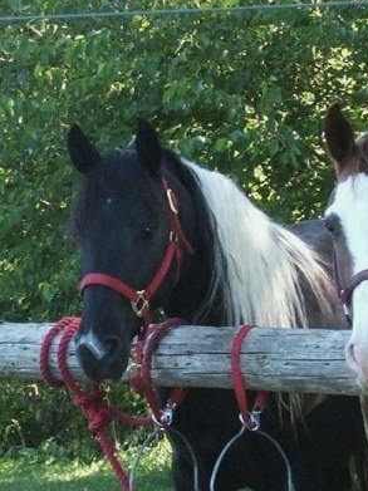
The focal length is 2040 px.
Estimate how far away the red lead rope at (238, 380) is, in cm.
654.7
